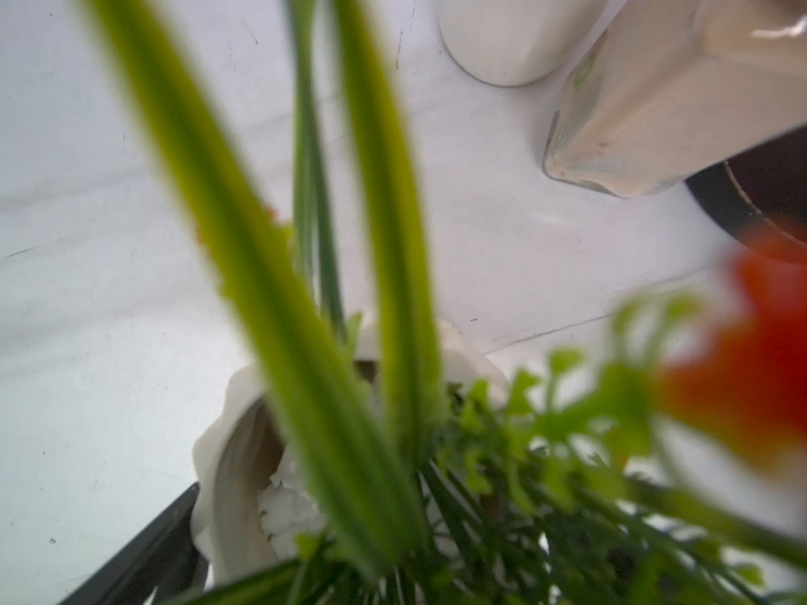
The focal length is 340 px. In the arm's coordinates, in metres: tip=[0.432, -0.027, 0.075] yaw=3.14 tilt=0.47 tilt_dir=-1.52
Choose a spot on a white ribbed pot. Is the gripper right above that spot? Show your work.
White ribbed pot: pixel (222, 534)
Where the gripper would land: (373, 420)
Gap right in the picture ≈ -0.035 m
Gap up in the picture ≈ -0.002 m
Picture right, in the arm's axes = (cos(yaw), sin(yaw)) = (cos(3.14), sin(3.14)) = (-1.000, 0.002)
Picture up, in the arm's axes = (-sin(yaw), cos(yaw)) = (-0.002, -1.000)
Move = gap right × picture right + gap up × picture up = -0.035 × (-1.000, 0.002) + (-0.002) × (-0.002, -1.000) = (0.035, 0.002) m
New position = tip + move = (0.432, -0.027) + (0.035, 0.002) = (0.467, -0.025) m
Length of the move = √(0.035² + 0.002²) = 0.035 m
Lined up (within 0.02 m)? 0.035 ≥ 0.02, so no
